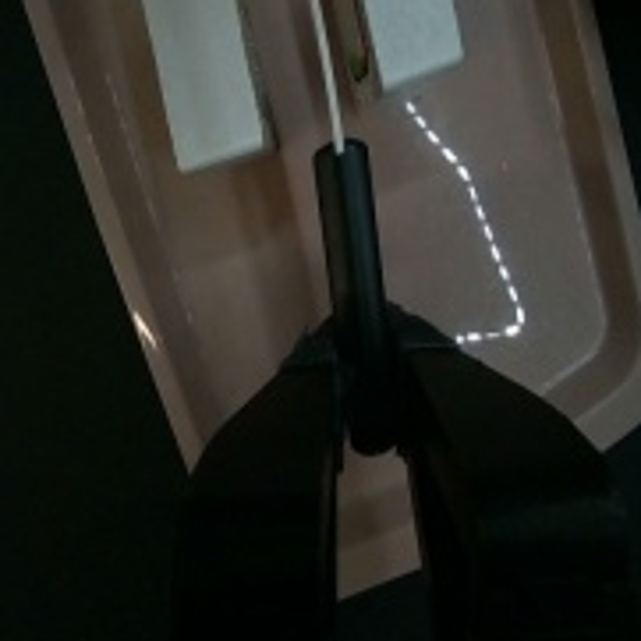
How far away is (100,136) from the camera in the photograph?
151mm

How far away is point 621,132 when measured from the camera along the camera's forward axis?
158mm

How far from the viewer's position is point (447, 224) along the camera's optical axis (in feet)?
0.552

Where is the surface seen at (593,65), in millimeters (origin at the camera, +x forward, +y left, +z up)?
(155, -79, 55)

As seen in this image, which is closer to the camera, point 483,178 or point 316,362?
point 316,362

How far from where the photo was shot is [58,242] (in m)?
0.162

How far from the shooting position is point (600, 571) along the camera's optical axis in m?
0.072

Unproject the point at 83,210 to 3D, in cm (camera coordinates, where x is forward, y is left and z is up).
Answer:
(16.1, 6.9, 2.4)

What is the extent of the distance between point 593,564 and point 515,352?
0.109 m

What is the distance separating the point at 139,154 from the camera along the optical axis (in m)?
0.157

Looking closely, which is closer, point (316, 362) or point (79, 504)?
point (316, 362)

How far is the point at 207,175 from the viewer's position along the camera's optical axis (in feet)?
0.522

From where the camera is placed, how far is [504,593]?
73mm

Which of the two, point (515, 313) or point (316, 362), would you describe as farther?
point (515, 313)

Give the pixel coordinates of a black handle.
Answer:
[331,207]

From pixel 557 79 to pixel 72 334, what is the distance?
0.511 ft

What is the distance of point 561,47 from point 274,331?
0.106 m

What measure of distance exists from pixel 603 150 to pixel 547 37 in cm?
3.0
